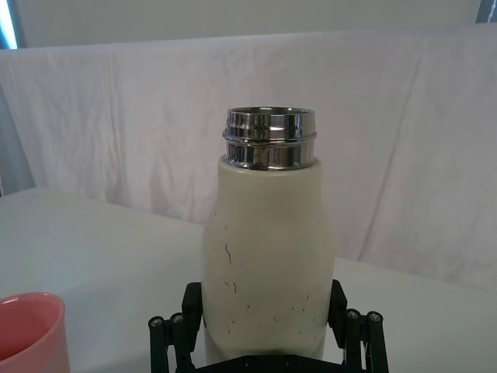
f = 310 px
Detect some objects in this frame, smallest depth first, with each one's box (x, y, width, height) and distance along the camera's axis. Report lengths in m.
1. pink cup: [0, 293, 70, 80]; 0.233 m
2. white cloth curtain: [0, 25, 497, 264]; 0.411 m

